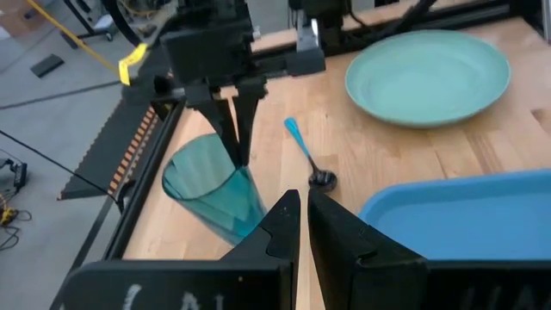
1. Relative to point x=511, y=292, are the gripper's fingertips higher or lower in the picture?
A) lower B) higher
B
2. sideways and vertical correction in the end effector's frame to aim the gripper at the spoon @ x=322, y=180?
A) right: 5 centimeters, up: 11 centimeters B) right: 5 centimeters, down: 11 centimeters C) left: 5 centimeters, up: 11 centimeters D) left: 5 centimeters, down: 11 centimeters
B
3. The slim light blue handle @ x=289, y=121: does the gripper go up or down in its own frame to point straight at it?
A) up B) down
B
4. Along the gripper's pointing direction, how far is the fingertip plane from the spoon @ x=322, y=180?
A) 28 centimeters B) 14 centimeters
A
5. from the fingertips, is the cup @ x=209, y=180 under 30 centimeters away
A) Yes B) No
A
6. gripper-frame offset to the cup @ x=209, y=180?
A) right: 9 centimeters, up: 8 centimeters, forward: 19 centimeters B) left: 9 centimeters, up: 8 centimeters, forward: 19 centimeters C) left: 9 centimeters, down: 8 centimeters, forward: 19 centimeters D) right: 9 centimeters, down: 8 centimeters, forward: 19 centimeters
C
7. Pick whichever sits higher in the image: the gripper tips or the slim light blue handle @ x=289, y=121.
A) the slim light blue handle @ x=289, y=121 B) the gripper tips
A
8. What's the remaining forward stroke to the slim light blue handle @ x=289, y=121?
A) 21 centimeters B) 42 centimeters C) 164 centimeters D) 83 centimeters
B
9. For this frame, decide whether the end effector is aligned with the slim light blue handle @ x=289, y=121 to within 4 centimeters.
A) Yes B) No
B
